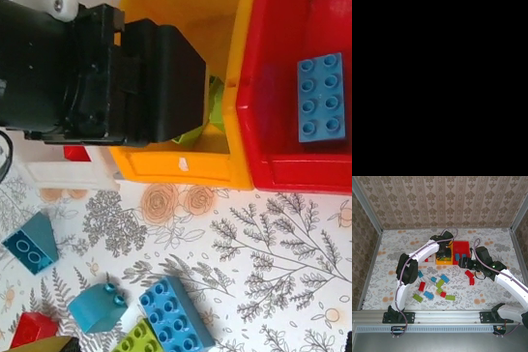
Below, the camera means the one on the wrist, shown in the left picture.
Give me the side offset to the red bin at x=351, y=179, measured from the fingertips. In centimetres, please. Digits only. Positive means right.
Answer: 8.7
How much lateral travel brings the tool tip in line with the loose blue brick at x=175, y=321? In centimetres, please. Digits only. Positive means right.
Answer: -2.5
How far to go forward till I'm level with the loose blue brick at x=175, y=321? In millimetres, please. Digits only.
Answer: 151
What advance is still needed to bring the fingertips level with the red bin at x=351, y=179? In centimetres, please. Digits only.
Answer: 14.6
